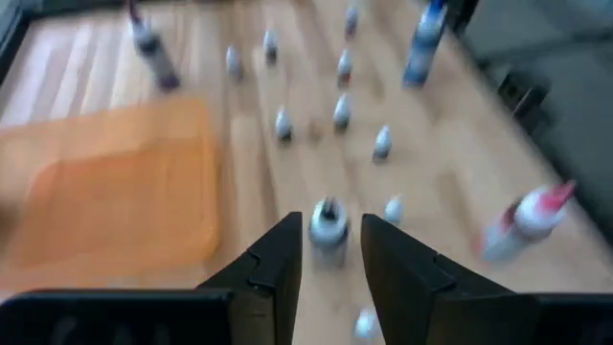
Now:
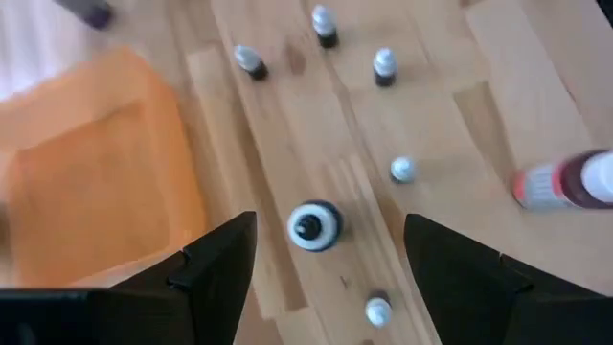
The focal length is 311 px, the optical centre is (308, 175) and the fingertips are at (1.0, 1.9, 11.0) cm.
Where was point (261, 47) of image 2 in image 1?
[291, 122]
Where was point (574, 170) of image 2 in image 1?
[510, 212]
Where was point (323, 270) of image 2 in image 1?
[317, 295]
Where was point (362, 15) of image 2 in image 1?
[367, 116]
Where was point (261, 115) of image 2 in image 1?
[281, 168]
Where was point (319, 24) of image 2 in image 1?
[338, 113]
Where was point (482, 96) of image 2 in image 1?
[449, 180]
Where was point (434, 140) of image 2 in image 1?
[414, 203]
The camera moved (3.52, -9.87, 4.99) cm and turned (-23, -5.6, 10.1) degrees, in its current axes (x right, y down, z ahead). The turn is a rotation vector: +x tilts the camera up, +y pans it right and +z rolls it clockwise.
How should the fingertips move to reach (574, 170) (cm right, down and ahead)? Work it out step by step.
In image 1: (510, 212)
Lens distortion: small
Without the rotation = (510, 212) rotated by (23, 5.6, -10.1) degrees = (563, 38)
Parallax in y = 38 - 170 = -132 px
Pixels from centre = 38 - 175 = -137 px
Depth = (focal length * move down - pixels from centre * move ahead) / parallax = (311 * (-9.87) - (-137) * 4.99) / (-132) = (-3069.57 - (-683.63)) / (-132) = -2385.94 / (-132) = 18.1 cm
Right of the camera ≈ 15.7 cm
Down from the camera ≈ -0.3 cm
From the fingertips = (right, down, depth) - fingertips = (15.7, -0.3, 18.1) - (1.0, 1.9, 11.0) = (14.7, -2.2, 7.1) cm
Would the fingertips close on that exact spot? no
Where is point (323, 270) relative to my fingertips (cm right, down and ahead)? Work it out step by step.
In image 1: (317, 295)
Lens distortion: small
Without the rotation = (317, 295) rotated by (23, 5.6, -10.1) degrees = (355, 160)
Parallax in y = 160 - 270 = -110 px
Pixels from centre = 160 - 175 = -15 px
Depth = (focal length * move down - pixels from centre * move ahead) / parallax = (311 * (-9.87) - (-15) * 4.99) / (-110) = (-3069.57 - (-74.85)) / (-110) = -2994.72 / (-110) = 27.2 cm
Right of the camera = (x - centre x) * depth / focal length = (323 - 308) * 27.2 / 311 = 1.3 cm
Down from the camera = (y - centre y) * depth / focal length = (270 - 175) * 27.2 / 311 = 8.3 cm
From the fingertips = (right, down, depth) - fingertips = (1.3, 8.3, 27.2) - (1.0, 1.9, 11.0) = (0.3, 6.4, 16.2) cm
Would the fingertips close on that exact spot? no
